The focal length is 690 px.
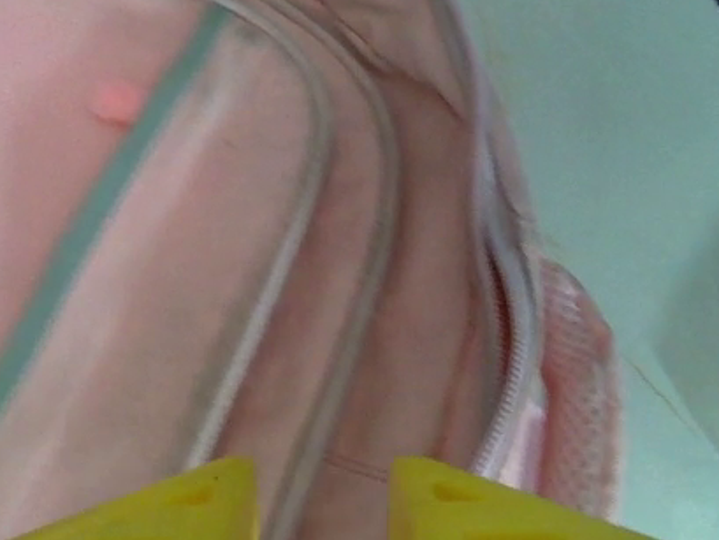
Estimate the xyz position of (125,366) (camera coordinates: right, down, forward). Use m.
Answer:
(-0.059, 0.024, 0.172)

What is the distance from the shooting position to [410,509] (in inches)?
3.09

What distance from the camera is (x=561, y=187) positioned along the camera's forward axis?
27.1cm

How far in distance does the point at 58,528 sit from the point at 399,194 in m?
0.15

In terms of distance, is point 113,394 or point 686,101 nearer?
point 113,394

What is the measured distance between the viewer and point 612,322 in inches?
10.11

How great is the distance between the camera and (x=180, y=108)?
0.20 meters

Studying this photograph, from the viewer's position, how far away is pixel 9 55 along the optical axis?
19.9 centimetres

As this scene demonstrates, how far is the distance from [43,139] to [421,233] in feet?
0.37

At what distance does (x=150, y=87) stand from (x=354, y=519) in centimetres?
13.3

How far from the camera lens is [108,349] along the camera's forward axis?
6.81 inches

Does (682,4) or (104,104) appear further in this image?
(682,4)

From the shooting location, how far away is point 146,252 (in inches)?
7.19

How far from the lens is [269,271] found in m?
0.19

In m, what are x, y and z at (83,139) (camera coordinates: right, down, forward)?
(-0.079, -0.037, 0.191)

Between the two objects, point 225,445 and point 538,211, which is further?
point 538,211

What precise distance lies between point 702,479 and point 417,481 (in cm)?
19.8

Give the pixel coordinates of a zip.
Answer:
(505, 343)
